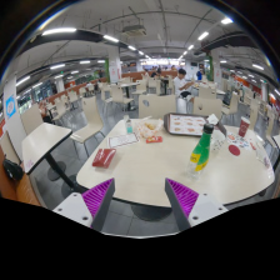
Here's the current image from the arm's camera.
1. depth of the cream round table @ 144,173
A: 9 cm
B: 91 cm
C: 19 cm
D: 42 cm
D
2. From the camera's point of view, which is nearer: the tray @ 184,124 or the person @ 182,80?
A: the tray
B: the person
A
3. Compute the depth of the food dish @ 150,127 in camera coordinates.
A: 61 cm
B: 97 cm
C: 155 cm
A
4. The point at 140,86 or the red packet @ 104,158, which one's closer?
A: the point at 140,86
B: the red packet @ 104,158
B
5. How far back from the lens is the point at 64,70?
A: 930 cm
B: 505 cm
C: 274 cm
B
